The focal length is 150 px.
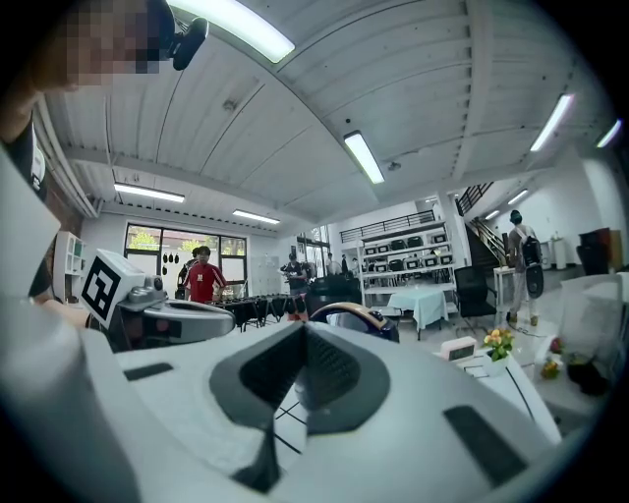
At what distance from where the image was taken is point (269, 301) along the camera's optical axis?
1.833 metres

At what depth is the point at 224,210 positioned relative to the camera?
3434 mm

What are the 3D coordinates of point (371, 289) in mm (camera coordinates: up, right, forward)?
(-878, 1494, 3185)

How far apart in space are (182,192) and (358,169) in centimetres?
327.0

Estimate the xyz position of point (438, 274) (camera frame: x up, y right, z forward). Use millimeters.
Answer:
(-852, 4809, 4286)

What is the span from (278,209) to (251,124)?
6.874ft

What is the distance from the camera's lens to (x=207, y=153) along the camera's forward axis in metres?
1.639

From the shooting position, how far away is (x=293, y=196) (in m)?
3.182

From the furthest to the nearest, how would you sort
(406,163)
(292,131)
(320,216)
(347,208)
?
(320,216)
(347,208)
(406,163)
(292,131)

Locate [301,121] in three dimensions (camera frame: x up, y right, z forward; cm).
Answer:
(150.4, -5.1, 140.0)

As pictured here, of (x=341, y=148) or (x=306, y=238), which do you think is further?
(x=306, y=238)

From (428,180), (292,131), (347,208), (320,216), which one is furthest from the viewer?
(320,216)

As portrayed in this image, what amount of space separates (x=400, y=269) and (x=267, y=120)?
3.367 m

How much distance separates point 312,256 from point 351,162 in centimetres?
347.5

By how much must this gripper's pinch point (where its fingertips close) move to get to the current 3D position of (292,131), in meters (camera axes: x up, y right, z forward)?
(1.531, -0.156, 1.430)

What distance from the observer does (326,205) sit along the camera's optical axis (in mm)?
3751

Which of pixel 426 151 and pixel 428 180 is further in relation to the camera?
pixel 428 180

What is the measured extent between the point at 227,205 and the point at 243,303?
2582 mm

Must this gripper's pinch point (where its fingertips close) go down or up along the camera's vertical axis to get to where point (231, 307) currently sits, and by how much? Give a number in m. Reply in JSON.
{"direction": "down", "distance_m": 0.567}

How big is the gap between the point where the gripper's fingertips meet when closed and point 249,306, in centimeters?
176.7

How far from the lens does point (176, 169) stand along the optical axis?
5.629 ft

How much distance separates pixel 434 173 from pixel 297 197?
10.001 ft

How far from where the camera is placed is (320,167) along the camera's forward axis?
2274mm

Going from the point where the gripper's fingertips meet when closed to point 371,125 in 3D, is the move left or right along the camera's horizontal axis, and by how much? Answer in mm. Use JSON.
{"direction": "right", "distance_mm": 841}

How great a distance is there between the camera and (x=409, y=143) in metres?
1.680

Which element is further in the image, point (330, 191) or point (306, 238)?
point (306, 238)

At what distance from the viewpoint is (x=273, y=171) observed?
2.281 meters
